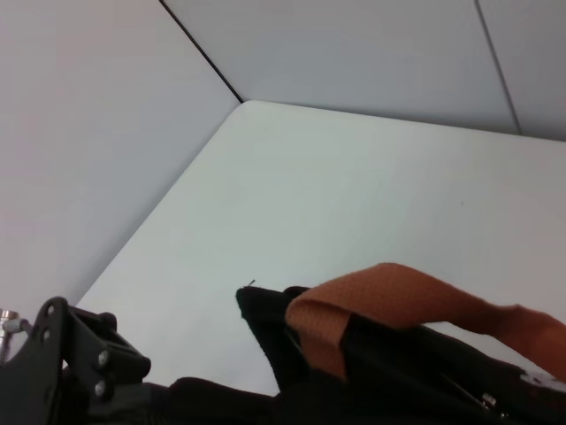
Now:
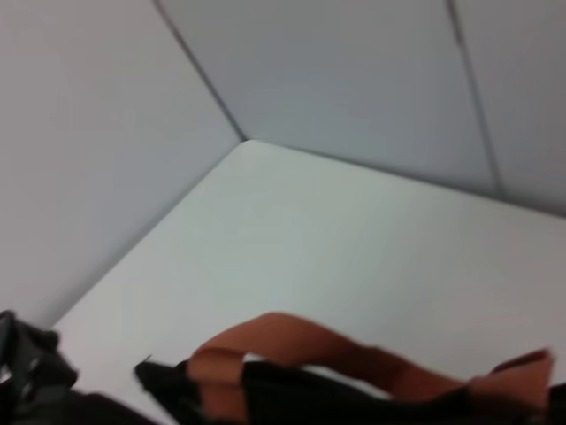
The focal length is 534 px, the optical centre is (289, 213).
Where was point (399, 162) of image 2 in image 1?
[406, 107]
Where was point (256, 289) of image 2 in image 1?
[270, 256]
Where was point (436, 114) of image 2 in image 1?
[441, 50]
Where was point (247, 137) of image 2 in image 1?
[244, 99]
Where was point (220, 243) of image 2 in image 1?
[228, 211]
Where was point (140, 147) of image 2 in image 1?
[135, 121]
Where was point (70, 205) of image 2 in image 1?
[71, 189]
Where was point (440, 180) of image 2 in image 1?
[452, 121]
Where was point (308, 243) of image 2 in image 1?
[318, 203]
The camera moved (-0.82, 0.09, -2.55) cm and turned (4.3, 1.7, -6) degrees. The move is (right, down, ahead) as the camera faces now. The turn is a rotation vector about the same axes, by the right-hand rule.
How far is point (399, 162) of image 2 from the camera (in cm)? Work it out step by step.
Same point in image 1: (406, 107)
Lens distortion: small
Without the rotation = (406, 107) rotated by (-4.3, -1.7, 6) degrees = (396, 160)
Disparity in x = 396 - 399 = -3 px, too small to triangulate
Depth by eye: about 59.5 cm
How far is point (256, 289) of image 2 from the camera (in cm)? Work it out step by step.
Same point in image 1: (270, 256)
Lens distortion: small
Without the rotation = (270, 256) rotated by (-4.3, -1.7, 6) degrees = (247, 294)
Disparity in x = 247 - 256 = -9 px, too small to triangulate
Depth by eye: about 57.4 cm
